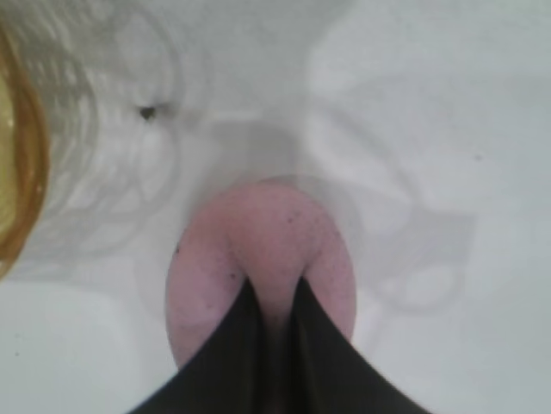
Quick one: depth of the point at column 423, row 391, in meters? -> Close to 0.187 m.
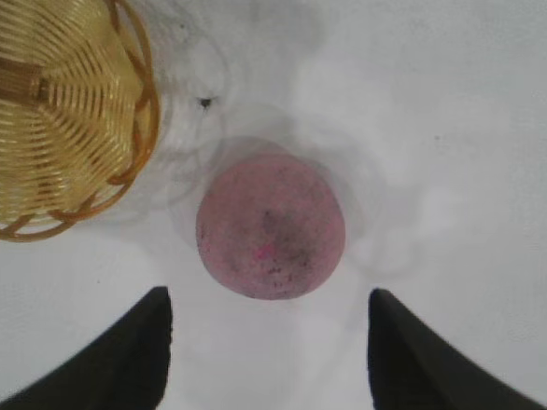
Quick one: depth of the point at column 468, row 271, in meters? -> Close to 0.244 m.
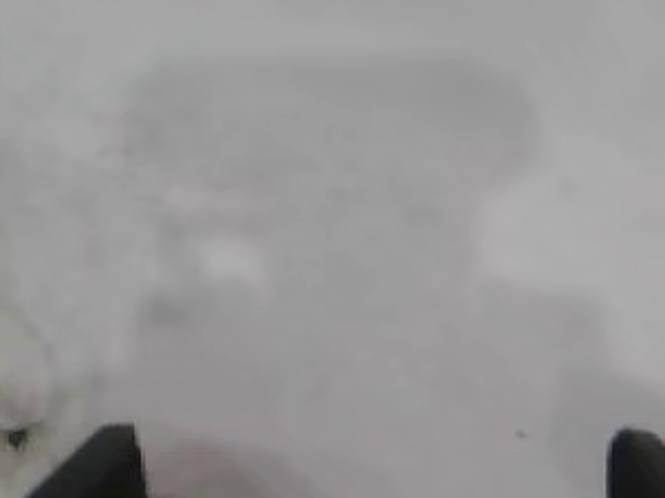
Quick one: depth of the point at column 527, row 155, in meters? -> Close to 0.244 m.
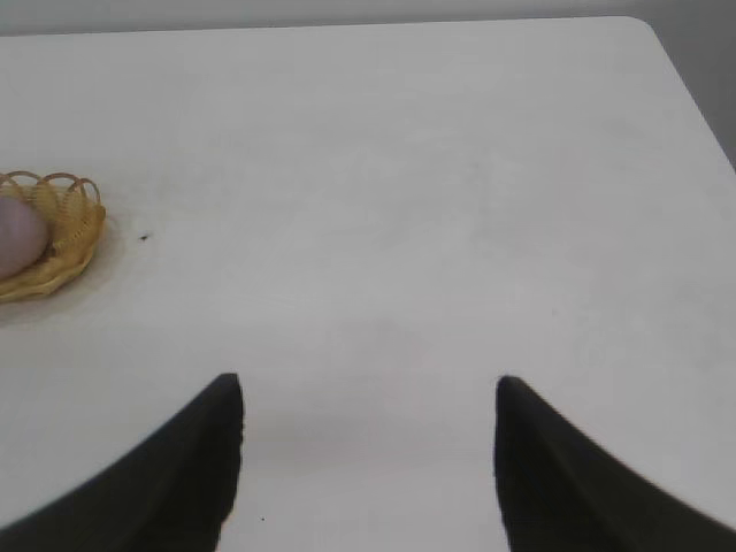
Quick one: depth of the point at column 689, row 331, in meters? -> Close to 0.377 m.
